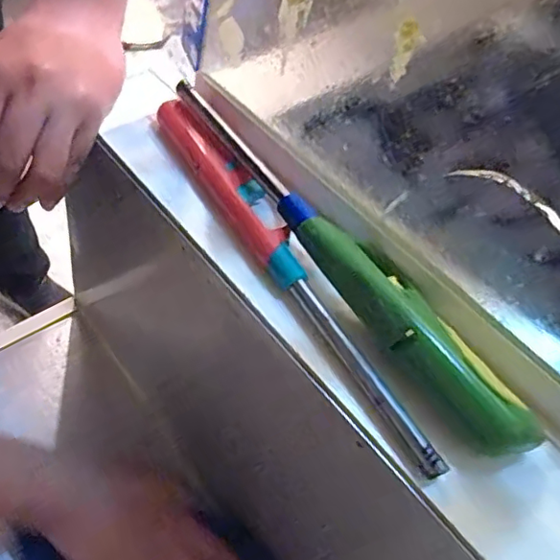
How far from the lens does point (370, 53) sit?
28.7 centimetres

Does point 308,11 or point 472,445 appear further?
point 308,11

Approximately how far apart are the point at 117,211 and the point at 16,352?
0.180 metres

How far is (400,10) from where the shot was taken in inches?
10.55

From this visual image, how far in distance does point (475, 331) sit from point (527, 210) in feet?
0.215

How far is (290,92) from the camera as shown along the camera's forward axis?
0.328 metres

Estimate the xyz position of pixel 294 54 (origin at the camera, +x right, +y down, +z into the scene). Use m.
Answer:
(0.003, -0.120, 0.315)

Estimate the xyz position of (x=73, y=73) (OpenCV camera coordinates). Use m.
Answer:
(-0.125, -0.124, 0.316)

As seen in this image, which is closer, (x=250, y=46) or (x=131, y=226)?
(x=250, y=46)

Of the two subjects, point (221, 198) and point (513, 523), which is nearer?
point (513, 523)

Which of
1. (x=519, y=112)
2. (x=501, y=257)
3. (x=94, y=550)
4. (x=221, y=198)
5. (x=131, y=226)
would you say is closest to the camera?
(x=519, y=112)

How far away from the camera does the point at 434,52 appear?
10.41 inches

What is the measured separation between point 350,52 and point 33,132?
17.8 cm

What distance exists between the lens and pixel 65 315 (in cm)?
54.9

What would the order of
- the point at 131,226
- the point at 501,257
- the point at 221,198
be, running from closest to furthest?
the point at 501,257 → the point at 221,198 → the point at 131,226

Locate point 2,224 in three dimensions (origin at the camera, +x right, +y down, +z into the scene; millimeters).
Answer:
(-510, -103, 925)

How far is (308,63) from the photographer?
31.2 centimetres

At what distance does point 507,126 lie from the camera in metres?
0.255

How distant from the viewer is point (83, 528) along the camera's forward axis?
0.422 meters

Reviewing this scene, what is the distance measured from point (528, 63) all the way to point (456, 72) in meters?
0.028

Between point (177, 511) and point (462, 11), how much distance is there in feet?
1.315

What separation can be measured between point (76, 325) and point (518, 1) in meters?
0.453

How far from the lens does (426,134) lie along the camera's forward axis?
0.283 metres
